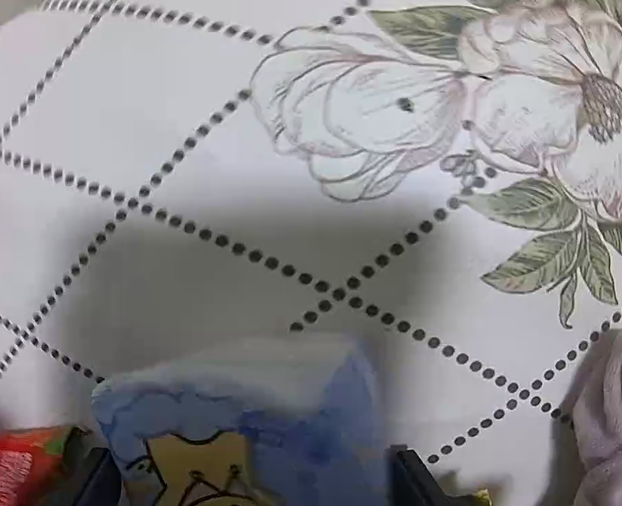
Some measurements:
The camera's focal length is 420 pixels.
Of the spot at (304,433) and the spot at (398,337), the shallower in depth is the spot at (304,433).
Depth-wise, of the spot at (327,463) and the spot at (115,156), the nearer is the spot at (327,463).
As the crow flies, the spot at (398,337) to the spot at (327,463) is 3.8 cm.
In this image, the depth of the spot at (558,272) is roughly 10.1 cm.
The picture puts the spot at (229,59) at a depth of 10.3 cm.
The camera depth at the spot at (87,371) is 11.4 cm.
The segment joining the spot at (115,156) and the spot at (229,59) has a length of 4.1 cm.
